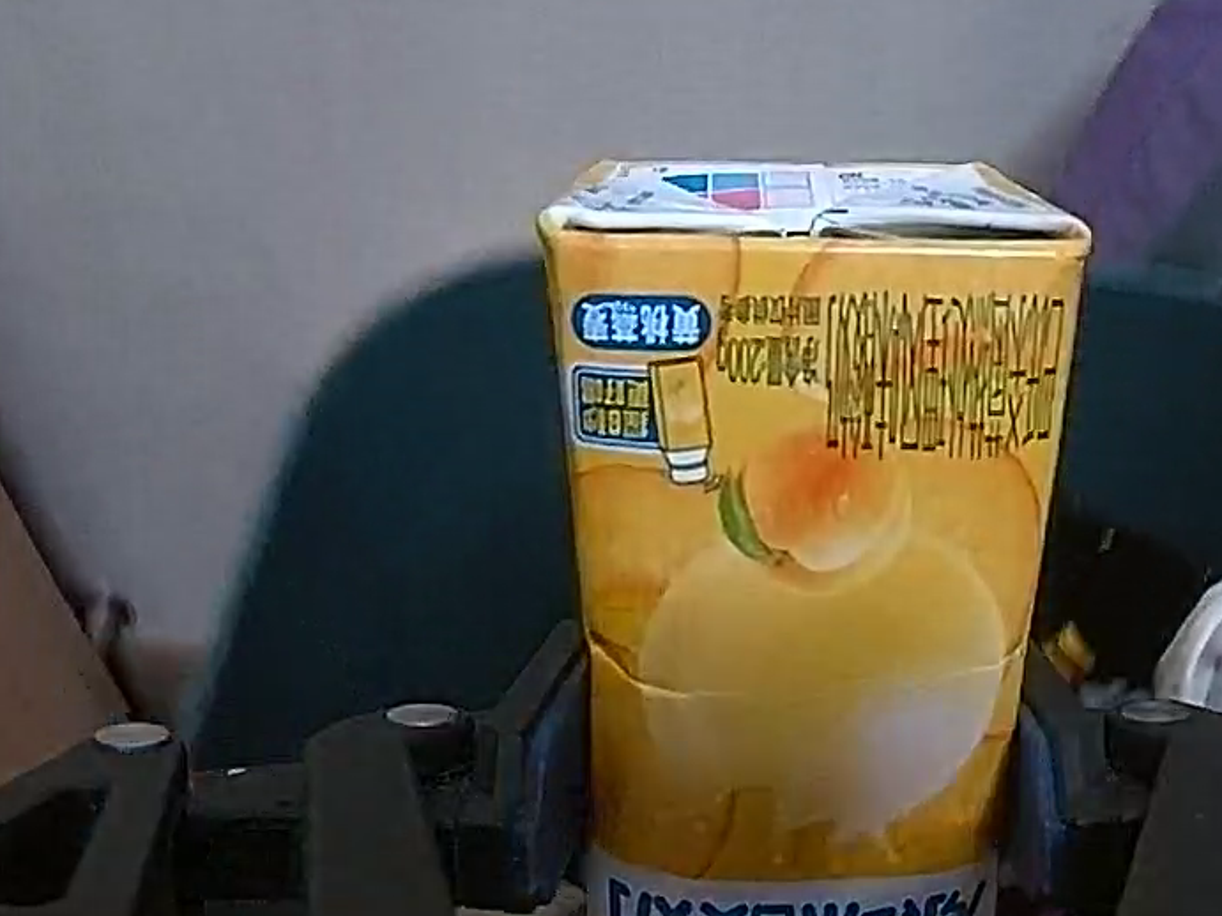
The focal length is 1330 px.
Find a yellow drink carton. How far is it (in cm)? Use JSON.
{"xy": [816, 365], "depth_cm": 10.6}
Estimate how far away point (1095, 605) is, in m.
0.307
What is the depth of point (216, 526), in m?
0.749
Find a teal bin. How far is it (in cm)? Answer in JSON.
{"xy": [412, 557], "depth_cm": 27.5}
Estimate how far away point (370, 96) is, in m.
0.561
